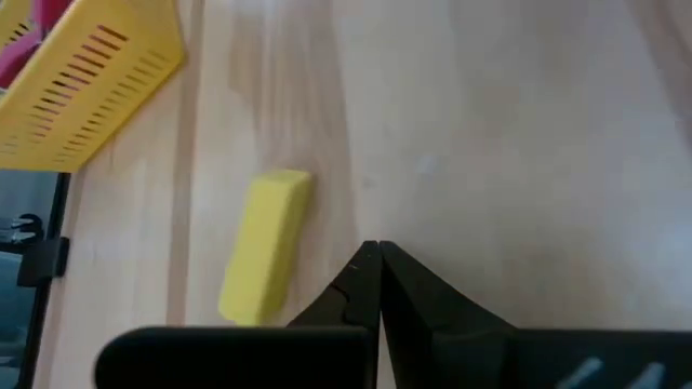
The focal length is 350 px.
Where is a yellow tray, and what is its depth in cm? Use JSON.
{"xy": [88, 97], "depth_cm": 20.4}
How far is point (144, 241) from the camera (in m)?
0.197
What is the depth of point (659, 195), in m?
0.077
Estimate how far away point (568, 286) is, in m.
0.083
